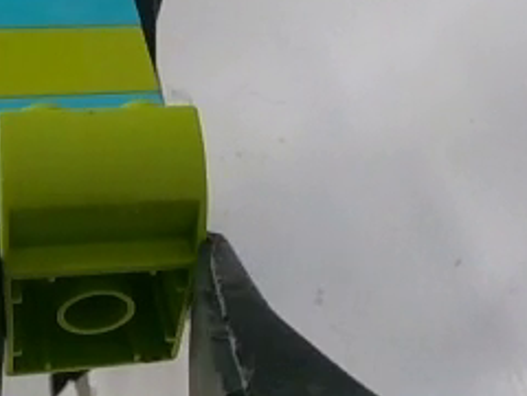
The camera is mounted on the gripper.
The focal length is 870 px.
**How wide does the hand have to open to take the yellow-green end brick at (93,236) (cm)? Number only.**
3.1

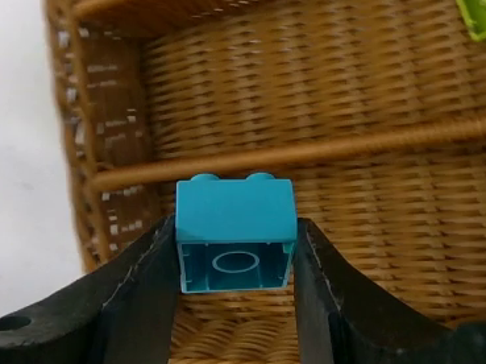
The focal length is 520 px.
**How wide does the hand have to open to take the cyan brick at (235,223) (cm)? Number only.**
3.1

